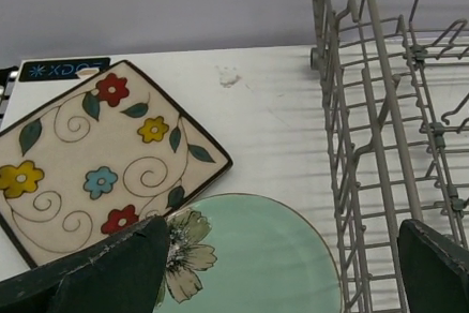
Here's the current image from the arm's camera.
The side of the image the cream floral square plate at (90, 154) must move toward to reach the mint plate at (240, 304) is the right.
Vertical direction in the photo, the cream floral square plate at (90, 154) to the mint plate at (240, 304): down.
